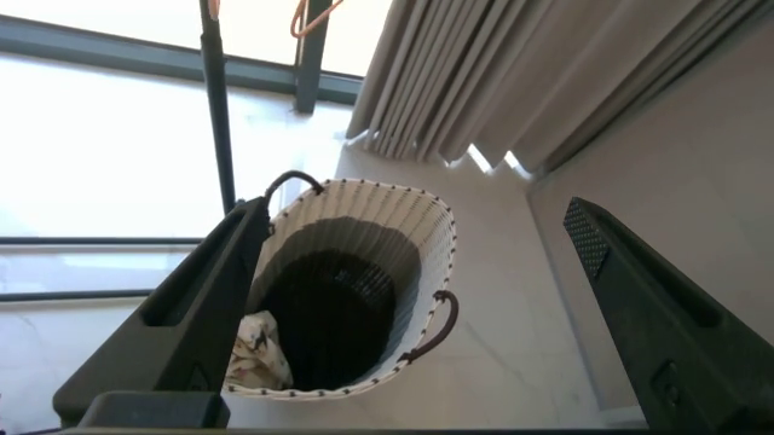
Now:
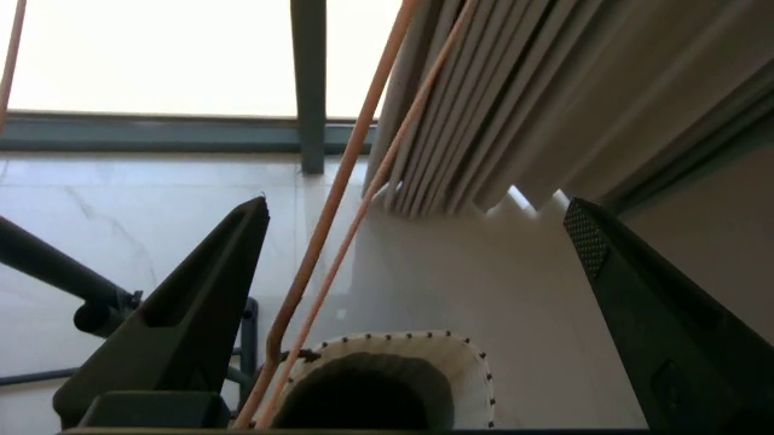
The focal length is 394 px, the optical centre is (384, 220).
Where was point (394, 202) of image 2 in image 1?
[373, 144]
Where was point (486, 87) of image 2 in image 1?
[459, 35]
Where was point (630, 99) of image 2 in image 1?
[568, 64]
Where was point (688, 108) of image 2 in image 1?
[611, 76]
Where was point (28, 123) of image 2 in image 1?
[40, 30]
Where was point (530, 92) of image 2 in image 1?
[492, 44]
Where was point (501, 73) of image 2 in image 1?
[471, 23]
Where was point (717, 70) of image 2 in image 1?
[630, 43]
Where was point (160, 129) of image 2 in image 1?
[169, 56]
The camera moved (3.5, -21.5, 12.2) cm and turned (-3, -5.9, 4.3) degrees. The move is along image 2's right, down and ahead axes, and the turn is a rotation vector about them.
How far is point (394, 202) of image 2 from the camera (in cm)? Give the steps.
In image 1: (373, 144)
Lens distortion: small
With the camera's turn undone = (373, 144) rotated by (3, 5.9, -4.3) degrees = (407, 122)
Parallax in y = 122 - 202 = -80 px
Pixels from centre = 122 - 220 = -98 px
Depth = (focal length × move down - pixels from centre × move ahead) / parallax = (394 × (-21.5) - (-98) × 12.2) / (-80) = (-8471 - (-1195.6)) / (-80) = -7275.4 / (-80) = 90.9 cm
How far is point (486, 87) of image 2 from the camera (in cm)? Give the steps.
In image 1: (459, 35)
Lens distortion: small
With the camera's turn undone = (459, 35) rotated by (3, 5.9, -4.3) degrees = (489, -3)
Parallax in y = -3 - 87 = -90 px
Pixels from centre = -3 - 220 = -223 px
Depth = (focal length × move down - pixels from centre × move ahead) / parallax = (394 × (-21.5) - (-223) × 12.2) / (-90) = (-8471 - (-2720.6)) / (-90) = -5750.4 / (-90) = 63.9 cm
